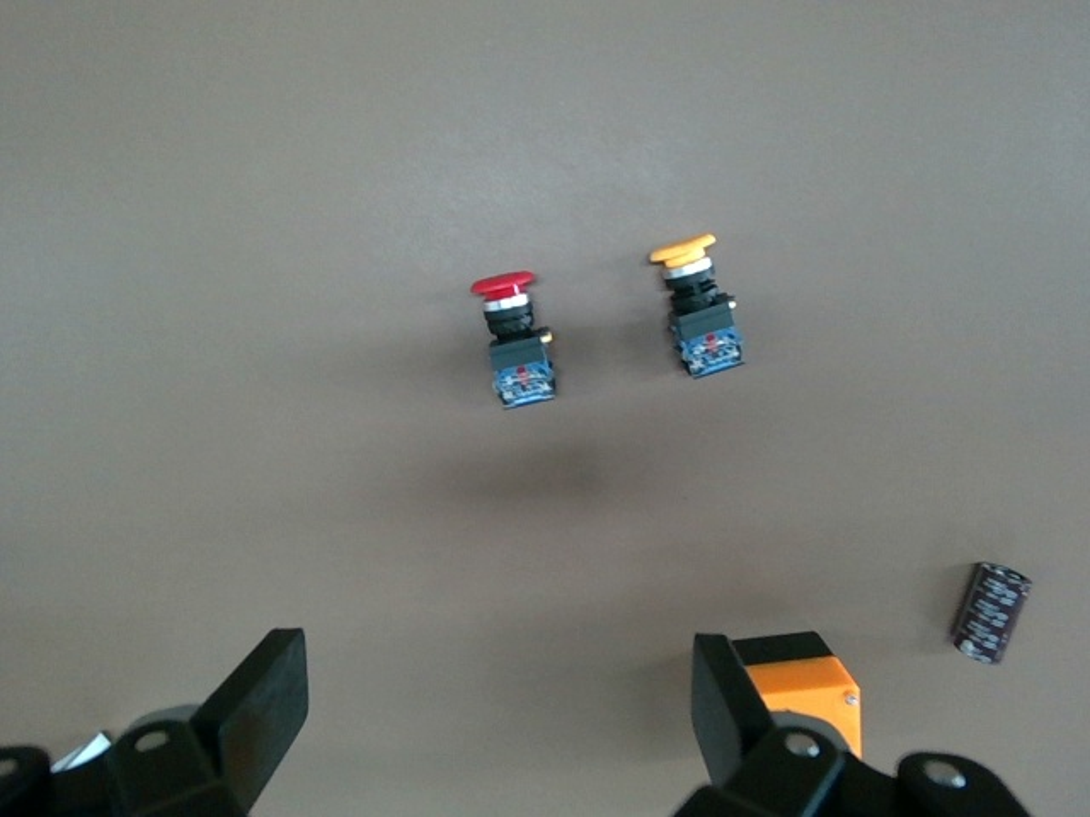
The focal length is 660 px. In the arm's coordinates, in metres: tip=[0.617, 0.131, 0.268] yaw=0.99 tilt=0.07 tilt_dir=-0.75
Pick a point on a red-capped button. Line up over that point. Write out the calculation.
Red-capped button: at (511, 351)
Where the gripper would land: (533, 425)
Offset right in the picture ~ -0.012 m
Offset up in the picture ~ 0.051 m
Picture right, in the arm's axes = (cos(yaw), sin(yaw)) = (cos(0.99), sin(0.99)) = (0.549, 0.836)
Picture up, in the arm's axes = (-sin(yaw), cos(yaw)) = (-0.836, 0.549)
Move = offset right * picture right + offset up * picture up = -0.012 * (0.549, 0.836) + 0.051 * (-0.836, 0.549) = (-0.049, 0.018) m
Target = tip + move = (0.617, 0.131) + (-0.049, 0.018) = (0.568, 0.149) m
Distance to move = sqrt((-0.049)**2 + 0.018**2) = 0.052 m
Lined up before moving (within 0.02 m)? 0.052 >= 0.02, so no
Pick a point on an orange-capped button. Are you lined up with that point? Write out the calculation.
Orange-capped button: at (700, 315)
Where the gripper would land: (533, 425)
Offset right in the picture ~ 0.101 m
Offset up in the picture ~ 0.071 m
Picture right, in the arm's axes = (cos(yaw), sin(yaw)) = (cos(0.99), sin(0.99)) = (0.549, 0.836)
Picture up, in the arm's axes = (-sin(yaw), cos(yaw)) = (-0.836, 0.549)
Move = offset right * picture right + offset up * picture up = 0.101 * (0.549, 0.836) + 0.071 * (-0.836, 0.549) = (-0.004, 0.123) m
Target = tip + move = (0.617, 0.131) + (-0.004, 0.123) = (0.613, 0.254) m
Distance to move = sqrt((-0.004)**2 + 0.123**2) = 0.123 m
Lined up (within 0.02 m)? 0.123 >= 0.02, so no
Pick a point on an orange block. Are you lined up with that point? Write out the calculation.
Orange block: at (801, 683)
Where the gripper would land: (533, 425)
Offset right in the picture ~ 0.168 m
Offset up in the picture ~ -0.159 m
Picture right, in the arm's axes = (cos(yaw), sin(yaw)) = (cos(0.99), sin(0.99)) = (0.549, 0.836)
Picture up, in the arm's axes = (-sin(yaw), cos(yaw)) = (-0.836, 0.549)
Move = offset right * picture right + offset up * picture up = 0.168 * (0.549, 0.836) + (-0.159) * (-0.836, 0.549) = (0.225, 0.053) m
Target = tip + move = (0.617, 0.131) + (0.225, 0.053) = (0.842, 0.184) m
Distance to move = sqrt(0.225**2 + 0.053**2) = 0.231 m
Lined up (within 0.02 m)? 0.231 >= 0.02, so no
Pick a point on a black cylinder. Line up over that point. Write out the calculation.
Black cylinder: at (990, 611)
Where the gripper would land: (533, 425)
Offset right in the picture ~ 0.304 m
Offset up in the picture ~ -0.127 m
Picture right, in the arm's axes = (cos(yaw), sin(yaw)) = (cos(0.99), sin(0.99)) = (0.549, 0.836)
Picture up, in the arm's axes = (-sin(yaw), cos(yaw)) = (-0.836, 0.549)
Move = offset right * picture right + offset up * picture up = 0.304 * (0.549, 0.836) + (-0.127) * (-0.836, 0.549) = (0.273, 0.184) m
Target = tip + move = (0.617, 0.131) + (0.273, 0.184) = (0.890, 0.315) m
Distance to move = sqrt(0.273**2 + 0.184**2) = 0.329 m
Lined up before moving (within 0.02 m)? 0.329 >= 0.02, so no
